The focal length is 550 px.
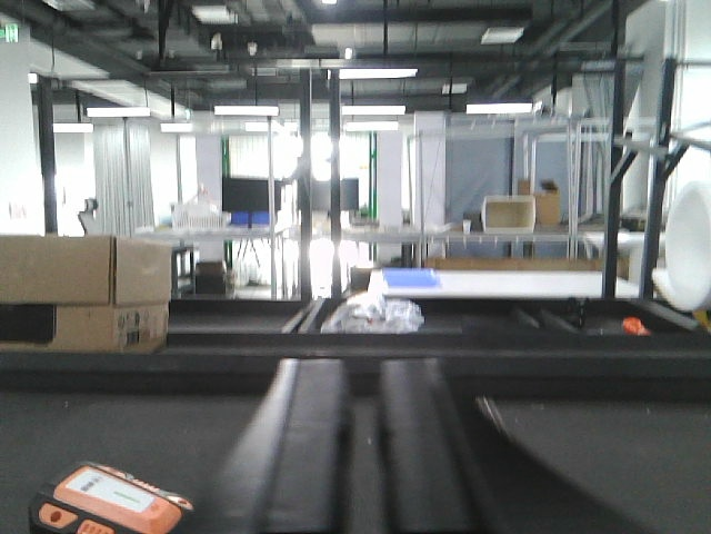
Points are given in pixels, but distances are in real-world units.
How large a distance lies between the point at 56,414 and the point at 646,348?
1.134 m

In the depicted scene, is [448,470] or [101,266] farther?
[101,266]

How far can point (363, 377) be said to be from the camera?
0.985 meters

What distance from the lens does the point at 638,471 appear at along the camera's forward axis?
72.4cm

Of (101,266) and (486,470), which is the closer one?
(486,470)

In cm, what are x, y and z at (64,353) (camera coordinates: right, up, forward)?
(-53.0, -18.9, 101.8)

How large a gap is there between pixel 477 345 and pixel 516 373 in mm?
244

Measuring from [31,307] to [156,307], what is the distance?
247 mm

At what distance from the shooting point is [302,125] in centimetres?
194.4

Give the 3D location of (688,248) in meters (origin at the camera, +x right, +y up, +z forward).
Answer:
(0.867, 0.002, 1.457)

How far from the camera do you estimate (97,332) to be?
1.043 m

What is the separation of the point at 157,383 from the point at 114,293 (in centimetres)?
18.8

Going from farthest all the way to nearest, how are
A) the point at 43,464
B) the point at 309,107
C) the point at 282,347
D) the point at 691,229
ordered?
the point at 309,107, the point at 691,229, the point at 282,347, the point at 43,464

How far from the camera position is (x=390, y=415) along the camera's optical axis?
0.288 ft

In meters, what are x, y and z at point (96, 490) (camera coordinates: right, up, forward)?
(-0.173, -0.160, 0.372)

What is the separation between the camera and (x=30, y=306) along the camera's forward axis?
41.11 inches

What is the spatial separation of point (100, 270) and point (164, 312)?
26.2 cm

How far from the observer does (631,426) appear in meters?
0.851

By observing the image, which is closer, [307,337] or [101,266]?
[101,266]

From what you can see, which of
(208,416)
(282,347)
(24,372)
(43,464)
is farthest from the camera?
(282,347)

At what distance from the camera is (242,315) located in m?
1.899

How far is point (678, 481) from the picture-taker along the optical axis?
0.699 meters
